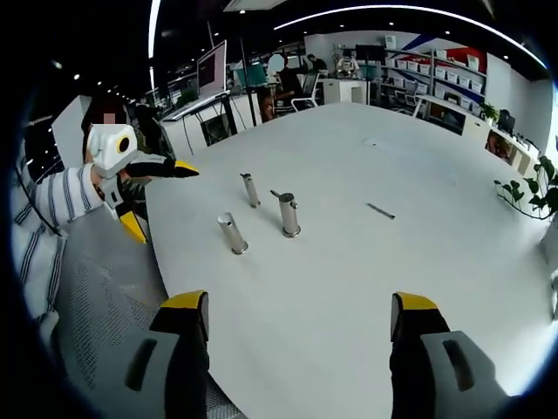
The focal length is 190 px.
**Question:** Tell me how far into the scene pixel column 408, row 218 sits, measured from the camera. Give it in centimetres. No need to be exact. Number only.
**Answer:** 26

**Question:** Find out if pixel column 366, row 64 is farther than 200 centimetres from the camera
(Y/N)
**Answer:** Y

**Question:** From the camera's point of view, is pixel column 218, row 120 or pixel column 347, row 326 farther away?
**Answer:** pixel column 218, row 120

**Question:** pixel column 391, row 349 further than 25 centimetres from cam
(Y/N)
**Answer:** N

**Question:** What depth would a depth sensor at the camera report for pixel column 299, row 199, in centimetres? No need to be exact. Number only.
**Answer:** 33

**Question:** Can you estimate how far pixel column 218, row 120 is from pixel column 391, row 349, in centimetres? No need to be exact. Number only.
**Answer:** 275

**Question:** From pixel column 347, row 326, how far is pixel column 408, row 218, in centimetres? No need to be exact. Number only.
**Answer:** 20

